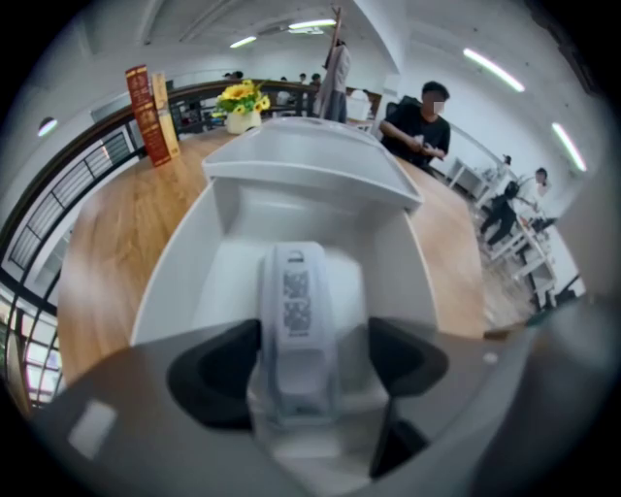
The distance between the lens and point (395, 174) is 13.9 cm.
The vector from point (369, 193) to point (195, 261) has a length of 14.0 cm.
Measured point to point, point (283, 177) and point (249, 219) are 7.6 cm apart.
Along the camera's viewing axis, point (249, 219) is 15.2 cm out.
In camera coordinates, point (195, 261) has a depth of 9.3 cm.
